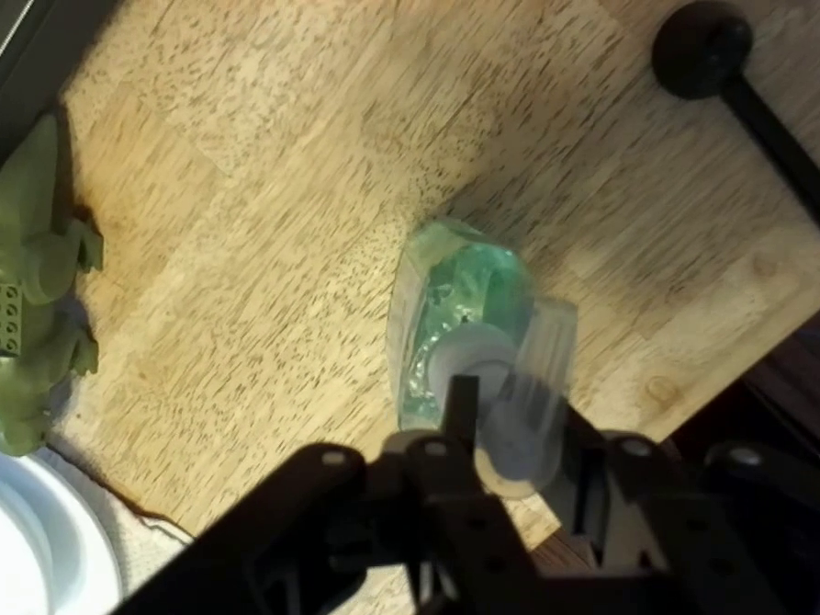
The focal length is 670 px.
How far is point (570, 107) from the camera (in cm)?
28.0
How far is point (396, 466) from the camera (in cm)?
12.0
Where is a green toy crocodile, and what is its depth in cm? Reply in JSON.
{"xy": [24, 346], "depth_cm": 29.7}
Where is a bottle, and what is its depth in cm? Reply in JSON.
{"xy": [460, 297], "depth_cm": 20.1}
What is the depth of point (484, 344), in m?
0.182
